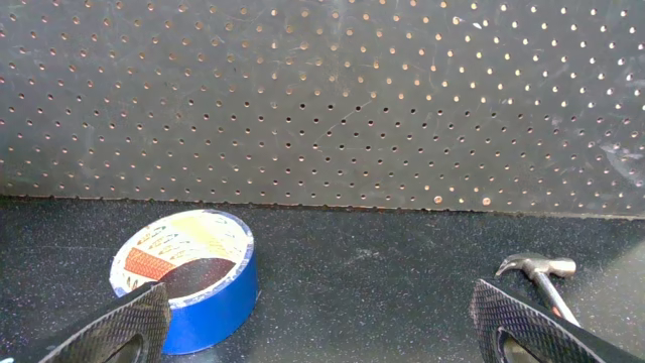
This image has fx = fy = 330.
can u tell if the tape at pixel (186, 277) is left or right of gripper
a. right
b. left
b.

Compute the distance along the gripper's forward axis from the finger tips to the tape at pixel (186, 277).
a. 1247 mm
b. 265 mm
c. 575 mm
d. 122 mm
d.

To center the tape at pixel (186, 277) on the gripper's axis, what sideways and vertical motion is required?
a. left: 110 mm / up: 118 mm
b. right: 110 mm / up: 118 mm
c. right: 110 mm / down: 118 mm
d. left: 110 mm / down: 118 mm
d.

